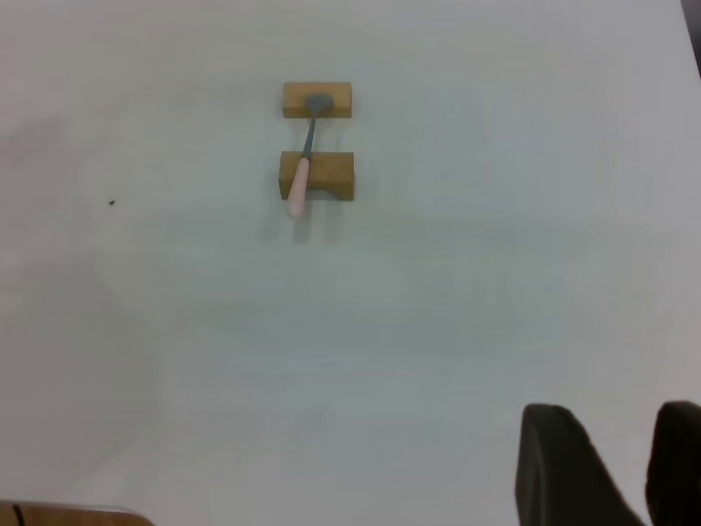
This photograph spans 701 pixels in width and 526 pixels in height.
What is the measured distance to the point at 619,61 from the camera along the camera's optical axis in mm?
638

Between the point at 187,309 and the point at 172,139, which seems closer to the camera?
the point at 187,309

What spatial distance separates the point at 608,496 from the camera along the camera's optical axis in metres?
0.092

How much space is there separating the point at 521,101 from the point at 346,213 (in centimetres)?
20.1

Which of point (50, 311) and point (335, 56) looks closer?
point (50, 311)

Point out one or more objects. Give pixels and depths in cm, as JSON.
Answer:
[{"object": "spoon", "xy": [299, 186], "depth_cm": 53.2}]

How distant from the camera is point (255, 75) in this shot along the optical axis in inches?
24.70

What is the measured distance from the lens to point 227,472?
0.454 m

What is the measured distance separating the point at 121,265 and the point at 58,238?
0.194ft

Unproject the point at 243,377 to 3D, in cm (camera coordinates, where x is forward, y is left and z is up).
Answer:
(48.6, 7.4, -7.9)

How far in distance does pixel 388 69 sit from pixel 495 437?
1.162 feet

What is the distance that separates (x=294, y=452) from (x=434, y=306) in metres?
0.152

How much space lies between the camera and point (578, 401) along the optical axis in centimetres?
47.9

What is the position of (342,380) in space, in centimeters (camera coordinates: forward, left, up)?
(48.5, 0.2, -8.2)

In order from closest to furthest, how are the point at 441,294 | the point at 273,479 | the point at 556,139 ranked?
1. the point at 273,479
2. the point at 441,294
3. the point at 556,139

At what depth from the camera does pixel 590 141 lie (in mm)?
591

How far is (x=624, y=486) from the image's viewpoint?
1.479 feet

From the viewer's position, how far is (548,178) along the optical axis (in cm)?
57.2
